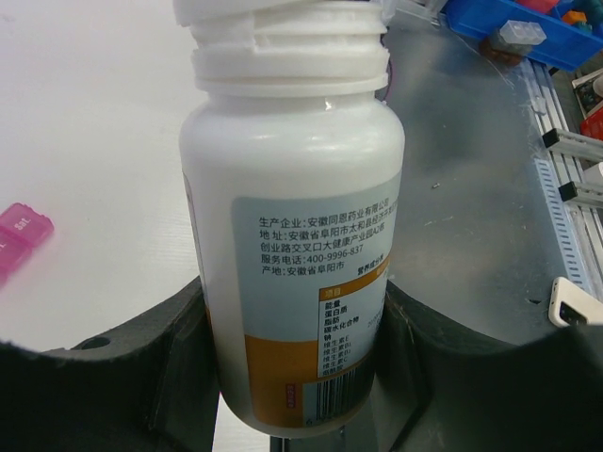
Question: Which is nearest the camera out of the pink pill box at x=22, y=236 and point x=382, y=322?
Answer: Point x=382, y=322 is nearer.

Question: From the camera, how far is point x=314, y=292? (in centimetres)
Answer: That's 7.8 cm.

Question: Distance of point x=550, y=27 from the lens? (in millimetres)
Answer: It's about 714 mm away.

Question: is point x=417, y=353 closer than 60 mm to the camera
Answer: No

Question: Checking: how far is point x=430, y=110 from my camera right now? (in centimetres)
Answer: I'd say 61.9 cm.

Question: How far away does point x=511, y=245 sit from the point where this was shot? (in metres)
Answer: Maybe 0.567 m.

